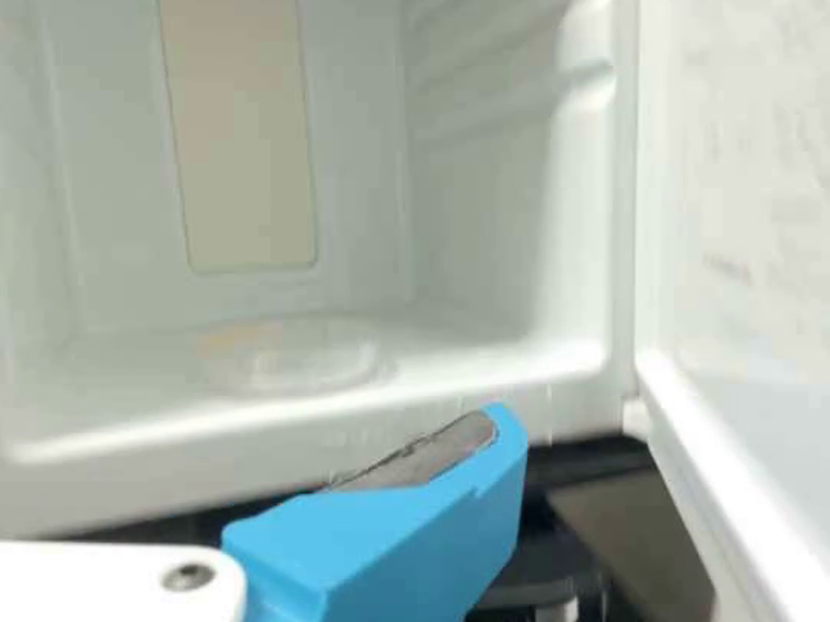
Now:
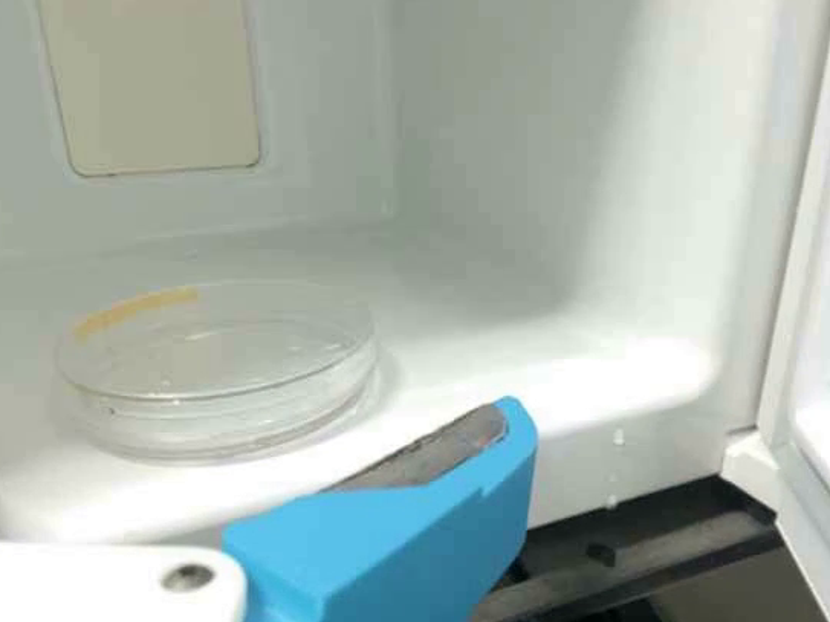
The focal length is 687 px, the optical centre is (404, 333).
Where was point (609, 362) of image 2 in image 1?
[546, 358]
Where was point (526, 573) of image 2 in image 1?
hidden
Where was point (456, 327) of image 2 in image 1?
[453, 349]
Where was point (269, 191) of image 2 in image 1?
[323, 282]
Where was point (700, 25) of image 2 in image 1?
[581, 160]
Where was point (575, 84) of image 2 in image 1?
[523, 198]
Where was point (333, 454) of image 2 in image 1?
[378, 395]
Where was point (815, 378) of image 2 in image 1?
[662, 354]
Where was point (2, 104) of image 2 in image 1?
[148, 223]
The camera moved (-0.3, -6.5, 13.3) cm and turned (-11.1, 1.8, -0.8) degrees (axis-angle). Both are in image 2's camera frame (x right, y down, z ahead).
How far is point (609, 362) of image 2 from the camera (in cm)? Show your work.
Same point in image 1: (546, 358)
Lens distortion: small
With the camera's turn undone = (546, 358) rotated by (11.1, -1.8, 0.8) degrees = (526, 226)
Disparity in y = 226 - 362 = -136 px
Pixels from centre = 226 - 333 = -107 px
Depth = (focal length * move down - pixels from centre * move ahead) / disparity = (687 * (-6.5) - (-107) * 13.3) / (-136) = (-4465.5 - (-1423.1)) / (-136) = -3042.4 / (-136) = 22.4 cm
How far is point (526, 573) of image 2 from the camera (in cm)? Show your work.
Same point in image 1: hidden, so can't triangulate
Depth: about 20.3 cm
